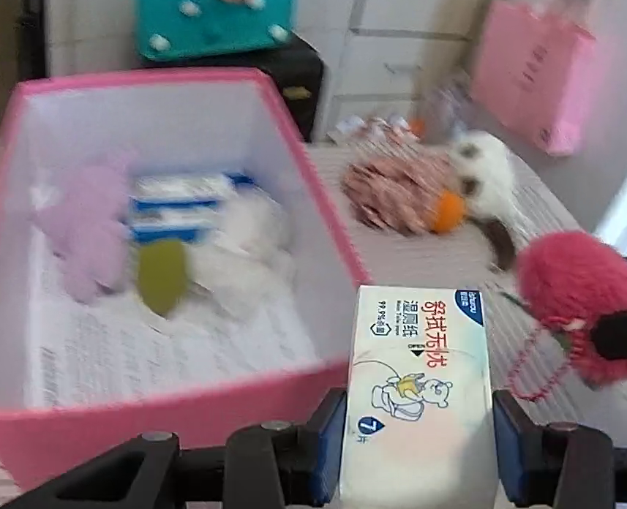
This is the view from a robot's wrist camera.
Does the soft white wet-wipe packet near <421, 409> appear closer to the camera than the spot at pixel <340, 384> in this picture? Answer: Yes.
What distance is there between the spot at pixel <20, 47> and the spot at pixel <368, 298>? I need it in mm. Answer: They're about 1265 millimetres apart.
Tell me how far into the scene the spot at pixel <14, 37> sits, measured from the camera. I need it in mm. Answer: Somewhere near 1145 millimetres.
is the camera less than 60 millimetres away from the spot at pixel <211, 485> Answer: No.
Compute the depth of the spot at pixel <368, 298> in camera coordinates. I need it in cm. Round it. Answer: That's 18 centimetres.
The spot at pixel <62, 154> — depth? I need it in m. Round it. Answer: It's about 0.42 metres away.
